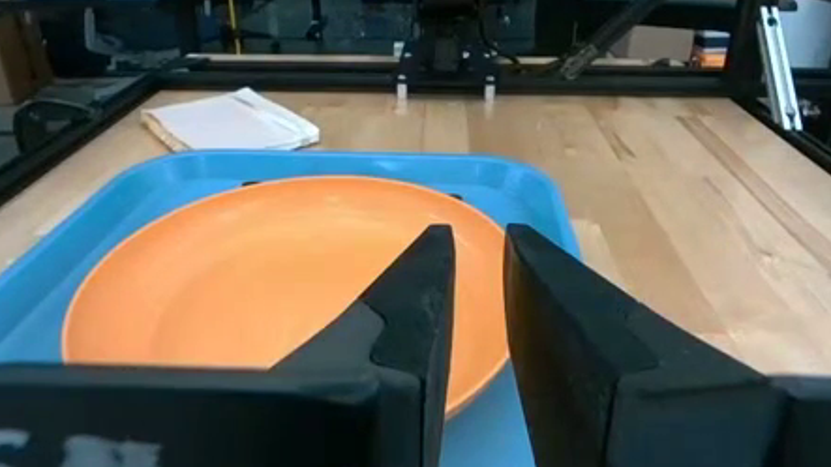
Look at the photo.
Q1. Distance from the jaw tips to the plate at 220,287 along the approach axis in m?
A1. 0.236 meters

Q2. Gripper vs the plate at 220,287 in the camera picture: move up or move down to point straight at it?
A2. down

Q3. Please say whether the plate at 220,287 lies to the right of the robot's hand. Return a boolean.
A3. false

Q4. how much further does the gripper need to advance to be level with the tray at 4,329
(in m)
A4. 0.193 meters

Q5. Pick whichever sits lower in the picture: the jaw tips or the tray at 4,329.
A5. the tray at 4,329

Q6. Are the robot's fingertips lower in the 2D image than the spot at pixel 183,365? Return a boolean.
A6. false

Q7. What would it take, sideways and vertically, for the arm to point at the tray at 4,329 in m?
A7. 0.250 meters to the left, 0.162 meters down

